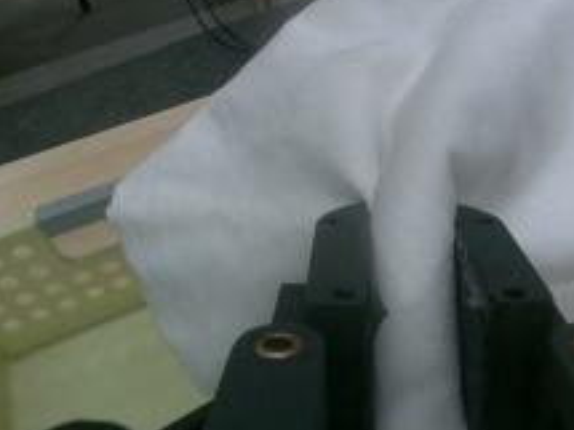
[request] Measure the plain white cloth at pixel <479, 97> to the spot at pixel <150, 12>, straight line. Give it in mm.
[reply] 1761 millimeters
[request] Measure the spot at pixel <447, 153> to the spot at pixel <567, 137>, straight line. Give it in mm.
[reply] 23 millimeters
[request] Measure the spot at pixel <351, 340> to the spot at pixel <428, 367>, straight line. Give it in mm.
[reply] 16 millimeters
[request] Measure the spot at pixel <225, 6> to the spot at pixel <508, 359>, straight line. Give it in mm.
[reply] 1732 millimeters
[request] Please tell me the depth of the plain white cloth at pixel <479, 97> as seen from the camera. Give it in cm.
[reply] 9.9 centimeters
